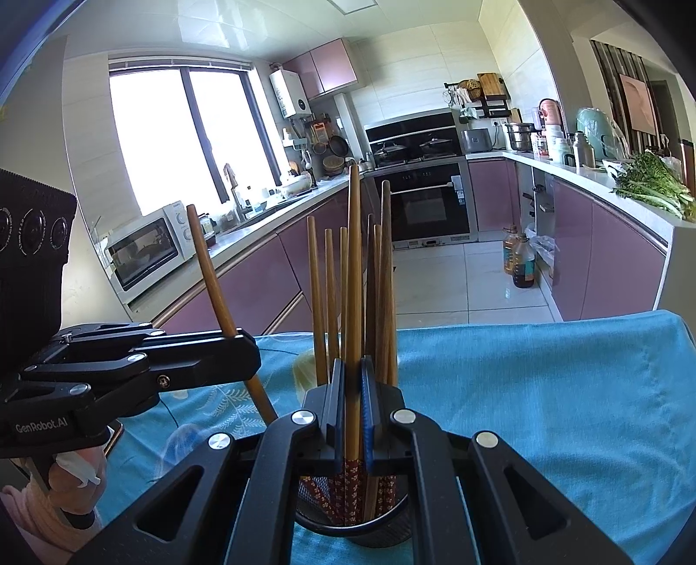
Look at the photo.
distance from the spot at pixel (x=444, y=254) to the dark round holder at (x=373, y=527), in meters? 2.283 m.
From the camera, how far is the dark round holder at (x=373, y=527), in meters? 0.088 m.
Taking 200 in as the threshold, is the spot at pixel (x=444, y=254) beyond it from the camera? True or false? False.
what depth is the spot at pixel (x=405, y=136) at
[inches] 83.7 in.
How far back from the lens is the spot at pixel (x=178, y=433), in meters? 0.286 m.
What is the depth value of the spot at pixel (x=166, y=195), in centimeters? 123.3 cm.
